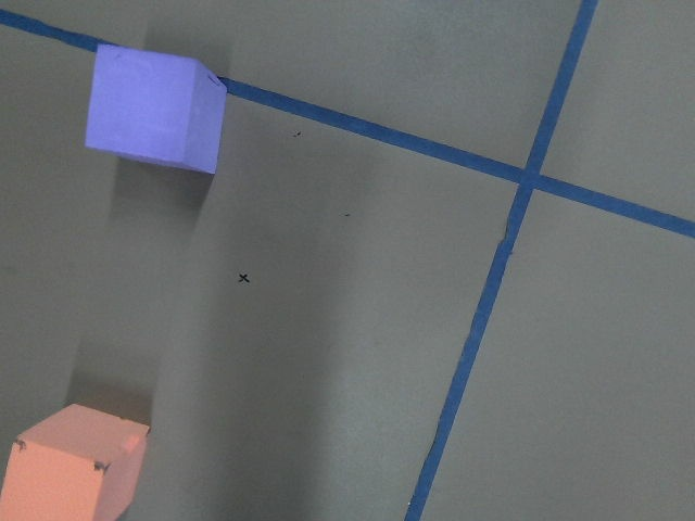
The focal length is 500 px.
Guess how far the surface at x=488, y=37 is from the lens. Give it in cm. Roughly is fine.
About 34 centimetres.
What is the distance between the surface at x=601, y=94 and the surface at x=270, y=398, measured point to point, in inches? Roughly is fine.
Straight line: 12 inches.
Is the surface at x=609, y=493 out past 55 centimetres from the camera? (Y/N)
N
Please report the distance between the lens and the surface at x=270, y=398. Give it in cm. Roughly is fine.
The surface at x=270, y=398 sits about 36 centimetres away.
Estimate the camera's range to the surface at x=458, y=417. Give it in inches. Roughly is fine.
Depth: 14 inches.
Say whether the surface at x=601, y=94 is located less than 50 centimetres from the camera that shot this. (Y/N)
Y
